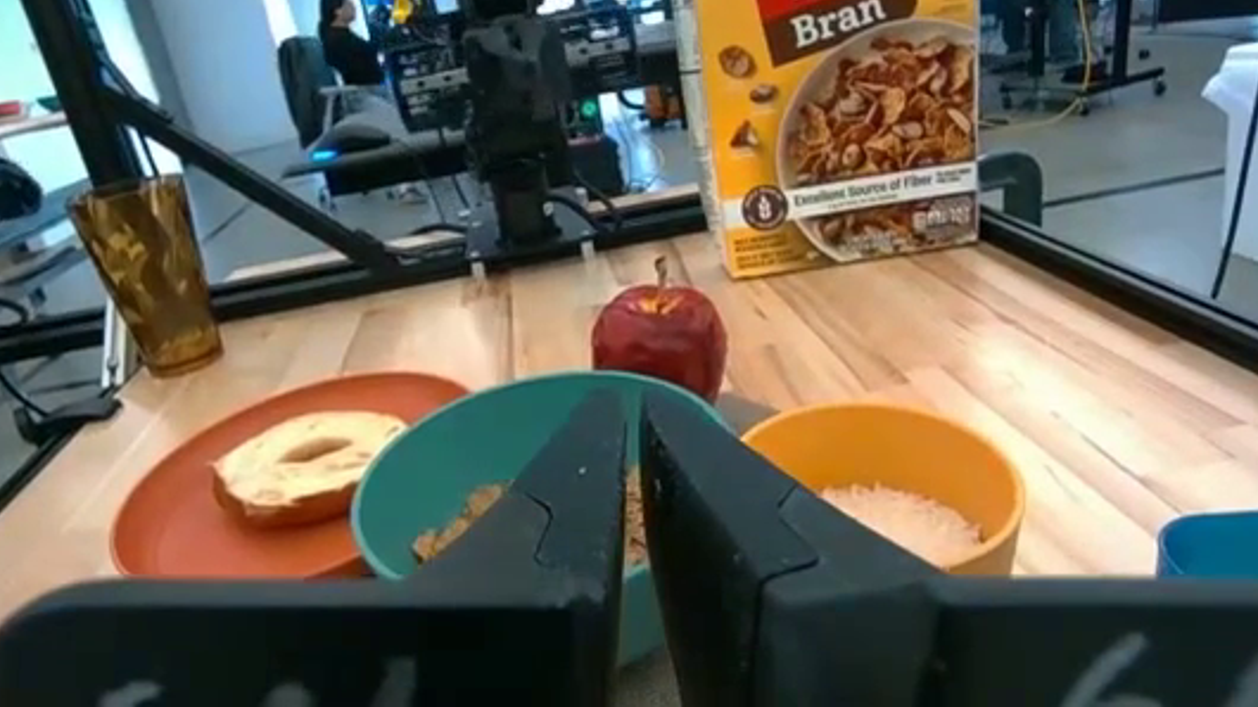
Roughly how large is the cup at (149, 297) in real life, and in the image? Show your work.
Real span: about 16.3 cm
Edges: (123, 184), (168, 376)
Apparent span = sqrt((168 - 123)^2 + (376 - 184)^2) = 197 px
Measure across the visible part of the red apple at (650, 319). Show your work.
Real span: about 6.4 cm
Edges: (607, 307), (726, 341)
Apparent span = sqrt((726 - 607)^2 + (341 - 307)^2) = 124 px
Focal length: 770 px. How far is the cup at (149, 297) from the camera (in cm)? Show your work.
Distance from the camera = focal length * real span / apparent span = 770 * 16.3 / 197 = 63.7 cm
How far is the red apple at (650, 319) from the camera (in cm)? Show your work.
Distance from the camera = focal length * real span / apparent span = 770 * 6.4 / 124 = 39.7 cm
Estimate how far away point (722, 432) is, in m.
0.088
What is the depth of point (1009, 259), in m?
0.574
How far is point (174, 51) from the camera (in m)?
4.975
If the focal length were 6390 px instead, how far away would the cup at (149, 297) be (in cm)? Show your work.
Distance from the camera = focal length * real span / apparent span = 6390 * 16.3 / 197 = 528.7 cm
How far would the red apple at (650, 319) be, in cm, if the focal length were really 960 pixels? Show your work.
Distance from the camera = focal length * real span / apparent span = 960 * 6.4 / 124 = 49.5 cm
